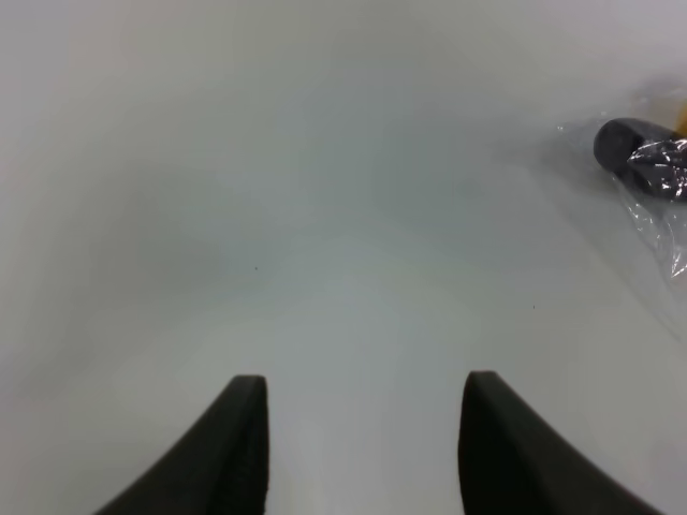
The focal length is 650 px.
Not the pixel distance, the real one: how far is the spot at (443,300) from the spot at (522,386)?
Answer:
Approx. 0.066 meters.
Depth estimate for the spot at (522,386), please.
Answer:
Approx. 0.356 meters.
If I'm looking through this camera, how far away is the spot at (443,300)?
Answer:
Approx. 0.389 meters.
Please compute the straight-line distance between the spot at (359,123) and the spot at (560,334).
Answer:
Approx. 0.210 meters.
